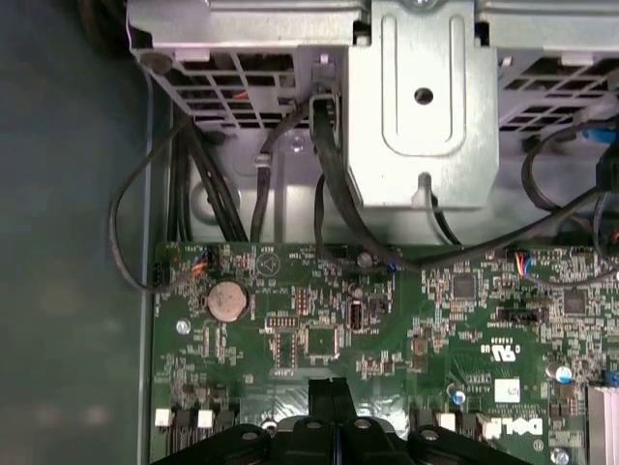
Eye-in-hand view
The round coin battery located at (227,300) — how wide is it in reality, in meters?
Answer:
0.022 m
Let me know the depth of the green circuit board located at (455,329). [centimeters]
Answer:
19.9 cm
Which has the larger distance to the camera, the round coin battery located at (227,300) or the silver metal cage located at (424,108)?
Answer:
The round coin battery
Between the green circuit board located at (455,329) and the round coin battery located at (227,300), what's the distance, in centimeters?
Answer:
11.8 cm
